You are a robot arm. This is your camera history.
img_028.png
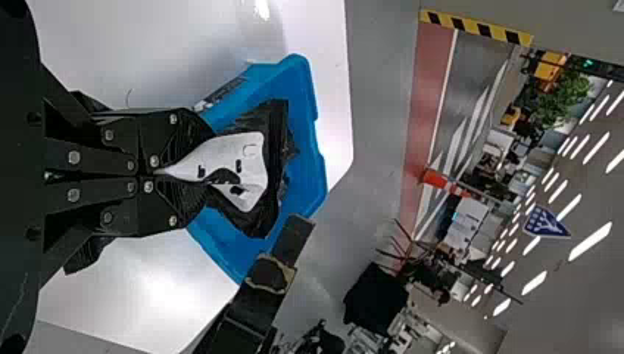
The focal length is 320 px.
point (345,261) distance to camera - 12.8 feet
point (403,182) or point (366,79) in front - point (366,79)
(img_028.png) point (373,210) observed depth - 12.6 feet
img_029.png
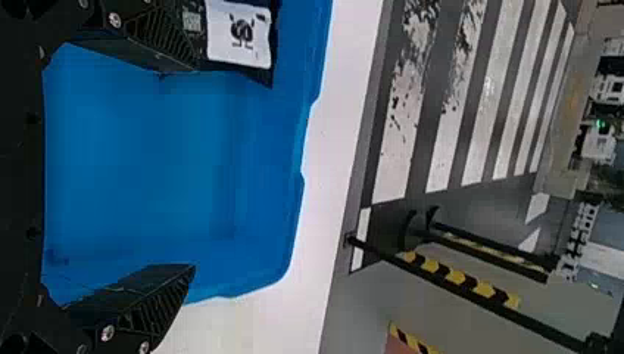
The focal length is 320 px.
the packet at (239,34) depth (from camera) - 0.9 feet
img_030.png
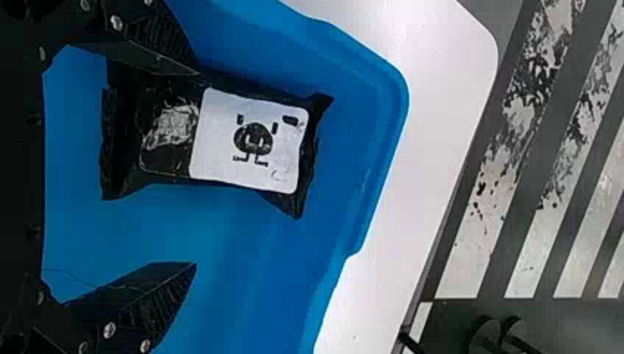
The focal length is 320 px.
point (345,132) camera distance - 0.7 feet
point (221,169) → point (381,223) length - 0.6 feet
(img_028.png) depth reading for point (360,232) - 12.5 feet
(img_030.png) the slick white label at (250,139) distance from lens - 0.6 feet
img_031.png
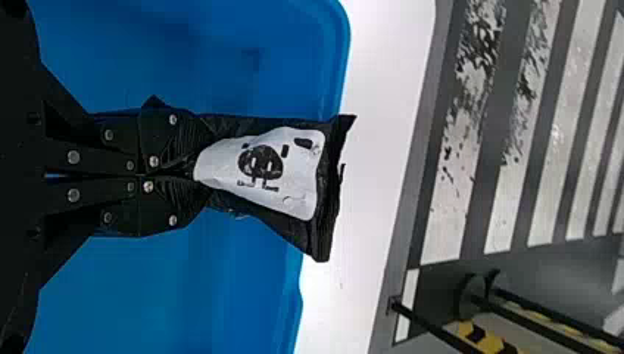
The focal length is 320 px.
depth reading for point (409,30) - 1.2 feet
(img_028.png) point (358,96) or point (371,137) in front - point (358,96)
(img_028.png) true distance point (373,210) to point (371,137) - 4.2 feet
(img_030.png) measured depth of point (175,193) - 0.7 feet
